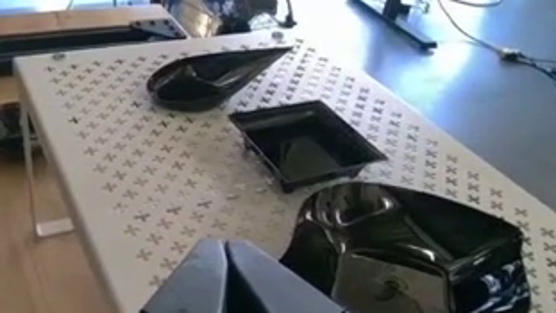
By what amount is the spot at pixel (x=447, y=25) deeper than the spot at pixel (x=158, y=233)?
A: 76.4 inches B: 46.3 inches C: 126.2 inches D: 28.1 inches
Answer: C
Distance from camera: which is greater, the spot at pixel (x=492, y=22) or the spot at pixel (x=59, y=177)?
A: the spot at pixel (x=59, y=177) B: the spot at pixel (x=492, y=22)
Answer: B
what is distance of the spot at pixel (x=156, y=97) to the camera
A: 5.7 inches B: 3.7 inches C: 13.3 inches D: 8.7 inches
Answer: C
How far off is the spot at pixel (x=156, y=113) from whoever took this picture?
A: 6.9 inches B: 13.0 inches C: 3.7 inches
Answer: B
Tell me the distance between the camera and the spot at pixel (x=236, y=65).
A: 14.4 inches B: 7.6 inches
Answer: A
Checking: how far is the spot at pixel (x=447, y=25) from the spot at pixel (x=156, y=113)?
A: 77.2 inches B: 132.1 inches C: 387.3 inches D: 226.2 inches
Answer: B
